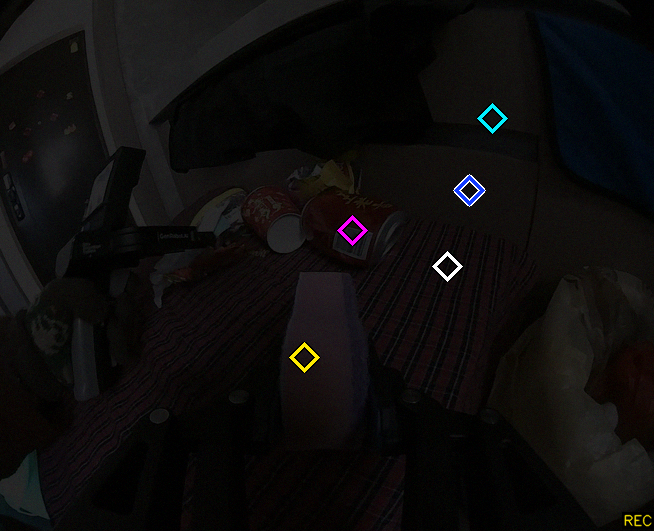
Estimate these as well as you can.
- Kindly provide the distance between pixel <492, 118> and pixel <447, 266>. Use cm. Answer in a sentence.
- The estimated distance from pixel <447, 266> to pixel <492, 118> is 15.6 cm.
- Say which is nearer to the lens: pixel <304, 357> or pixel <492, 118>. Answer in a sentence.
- Of pixel <304, 357> and pixel <492, 118>, the one in front from the camera's view is pixel <304, 357>.
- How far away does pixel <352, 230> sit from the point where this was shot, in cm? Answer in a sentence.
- The distance between the camera and pixel <352, 230> comes out to 23.7 cm.
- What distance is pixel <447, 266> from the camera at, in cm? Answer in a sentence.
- The camera is separated from pixel <447, 266> by 23.4 cm.
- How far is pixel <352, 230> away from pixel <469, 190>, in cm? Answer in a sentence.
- From pixel <352, 230> to pixel <469, 190> it is 14.1 cm.
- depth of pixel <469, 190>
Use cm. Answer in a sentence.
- In camera coordinates, pixel <469, 190> has a depth of 25.2 cm.
